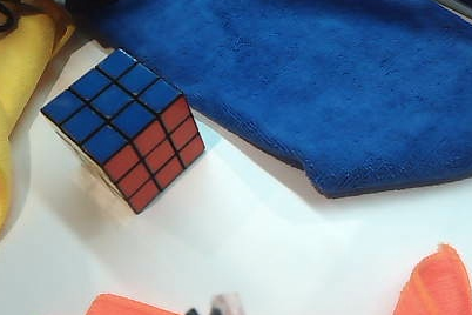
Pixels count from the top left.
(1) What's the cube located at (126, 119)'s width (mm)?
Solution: 77 mm.
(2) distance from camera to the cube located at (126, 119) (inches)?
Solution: 10.9 in.
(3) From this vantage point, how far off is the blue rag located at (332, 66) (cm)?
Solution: 34.7 cm.
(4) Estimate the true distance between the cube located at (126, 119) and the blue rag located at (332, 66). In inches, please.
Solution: 5.5 in.
